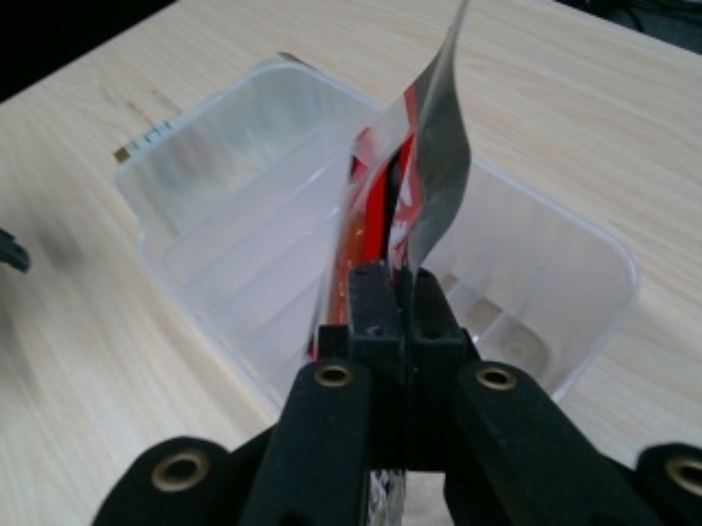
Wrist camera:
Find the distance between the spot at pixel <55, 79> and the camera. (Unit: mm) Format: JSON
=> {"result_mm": 469}
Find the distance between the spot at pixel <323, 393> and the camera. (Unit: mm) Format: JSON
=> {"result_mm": 66}
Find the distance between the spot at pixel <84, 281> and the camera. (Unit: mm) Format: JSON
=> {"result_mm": 333}
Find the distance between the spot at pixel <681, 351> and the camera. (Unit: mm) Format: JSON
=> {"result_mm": 257}
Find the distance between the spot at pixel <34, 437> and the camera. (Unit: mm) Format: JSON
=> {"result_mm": 278}
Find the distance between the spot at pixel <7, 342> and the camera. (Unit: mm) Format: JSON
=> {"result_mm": 315}
